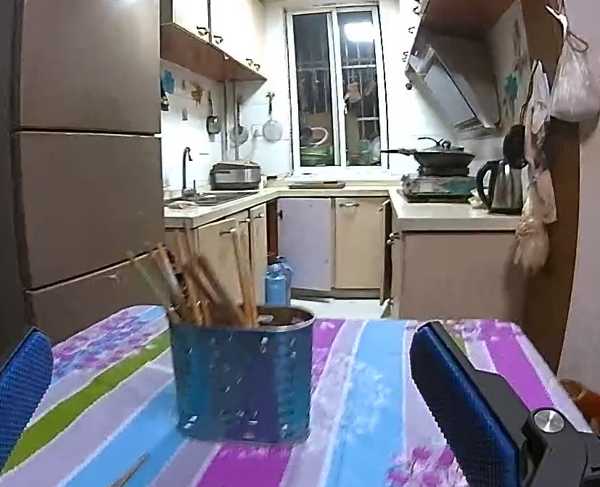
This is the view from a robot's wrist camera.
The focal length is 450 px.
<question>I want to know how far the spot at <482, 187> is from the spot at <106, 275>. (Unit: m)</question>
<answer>1.38m.</answer>
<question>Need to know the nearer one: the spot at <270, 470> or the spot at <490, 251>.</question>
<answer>The spot at <270, 470>.</answer>
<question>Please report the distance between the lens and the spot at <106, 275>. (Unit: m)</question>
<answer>1.06m.</answer>
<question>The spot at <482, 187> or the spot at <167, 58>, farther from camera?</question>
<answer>The spot at <167, 58>.</answer>
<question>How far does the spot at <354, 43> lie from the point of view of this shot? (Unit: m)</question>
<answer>3.38m.</answer>
